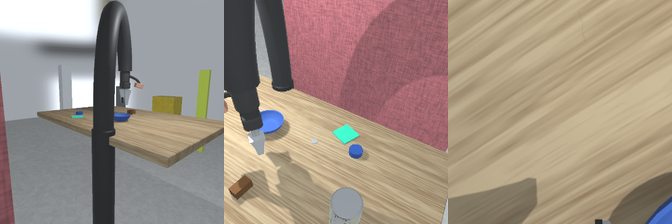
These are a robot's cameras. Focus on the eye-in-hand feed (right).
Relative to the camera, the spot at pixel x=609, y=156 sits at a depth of 17.2 centimeters.
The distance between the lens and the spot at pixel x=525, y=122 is 17.4 centimeters.
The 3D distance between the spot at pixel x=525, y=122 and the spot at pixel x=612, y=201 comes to 6.9 centimeters.
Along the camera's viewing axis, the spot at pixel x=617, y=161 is 17.2 centimeters out.
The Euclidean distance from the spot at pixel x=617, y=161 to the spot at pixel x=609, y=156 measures 0.6 centimeters.
